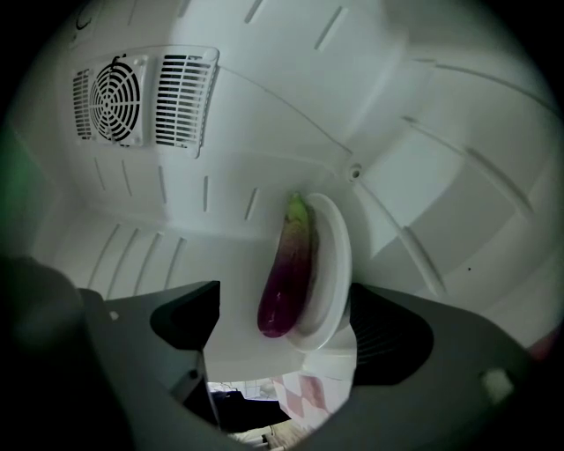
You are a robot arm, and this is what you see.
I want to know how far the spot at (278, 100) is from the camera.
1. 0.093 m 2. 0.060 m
1
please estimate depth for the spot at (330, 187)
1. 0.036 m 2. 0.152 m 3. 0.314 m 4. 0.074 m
2
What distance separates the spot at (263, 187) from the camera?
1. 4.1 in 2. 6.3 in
2
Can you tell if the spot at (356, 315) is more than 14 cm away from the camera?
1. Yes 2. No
2
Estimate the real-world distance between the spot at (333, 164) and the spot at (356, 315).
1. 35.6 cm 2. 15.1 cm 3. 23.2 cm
2
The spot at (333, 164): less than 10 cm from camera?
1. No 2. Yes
1
